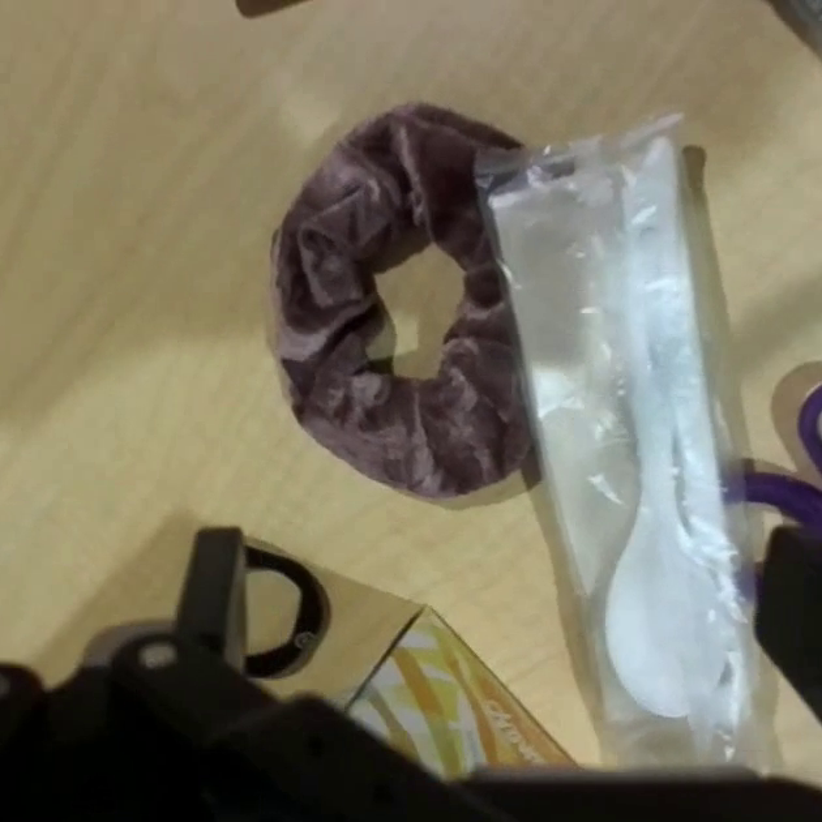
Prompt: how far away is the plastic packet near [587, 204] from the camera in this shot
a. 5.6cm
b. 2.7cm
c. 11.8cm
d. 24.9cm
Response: d

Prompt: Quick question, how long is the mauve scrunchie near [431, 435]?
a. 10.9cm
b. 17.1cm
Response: a

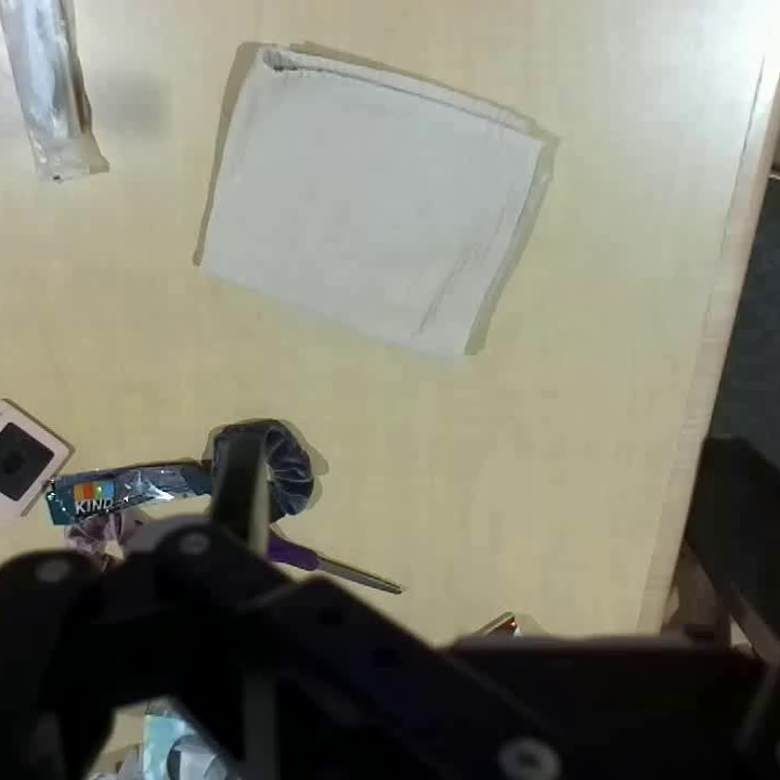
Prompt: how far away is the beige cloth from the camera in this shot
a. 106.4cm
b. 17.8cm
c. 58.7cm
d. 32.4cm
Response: c

